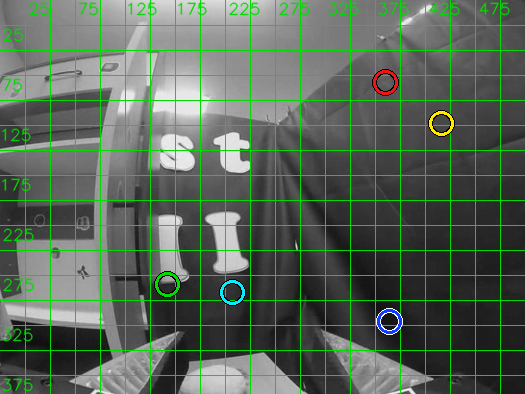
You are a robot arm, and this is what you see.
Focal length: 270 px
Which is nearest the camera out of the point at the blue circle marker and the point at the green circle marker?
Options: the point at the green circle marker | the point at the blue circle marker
the point at the blue circle marker
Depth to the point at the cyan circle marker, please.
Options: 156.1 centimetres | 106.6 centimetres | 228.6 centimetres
106.6 centimetres
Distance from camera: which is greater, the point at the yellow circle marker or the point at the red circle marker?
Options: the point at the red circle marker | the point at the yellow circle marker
the point at the red circle marker
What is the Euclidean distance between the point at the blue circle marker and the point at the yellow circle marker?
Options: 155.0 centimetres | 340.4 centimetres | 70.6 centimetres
70.6 centimetres
